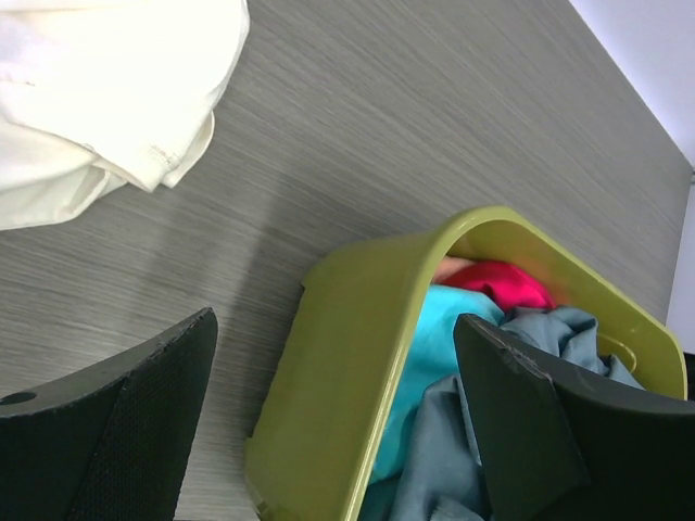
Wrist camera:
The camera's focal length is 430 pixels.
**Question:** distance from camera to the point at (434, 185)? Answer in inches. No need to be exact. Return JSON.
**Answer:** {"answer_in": 18}

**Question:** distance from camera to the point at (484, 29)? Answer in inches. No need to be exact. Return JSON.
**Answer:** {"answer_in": 19}

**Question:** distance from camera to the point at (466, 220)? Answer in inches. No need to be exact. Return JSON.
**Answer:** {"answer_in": 9}

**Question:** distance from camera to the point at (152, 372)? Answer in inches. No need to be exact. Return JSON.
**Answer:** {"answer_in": 4}

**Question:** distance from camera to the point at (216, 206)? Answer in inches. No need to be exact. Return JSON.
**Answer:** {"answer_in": 13}

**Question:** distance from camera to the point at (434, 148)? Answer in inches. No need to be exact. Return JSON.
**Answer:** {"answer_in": 18}

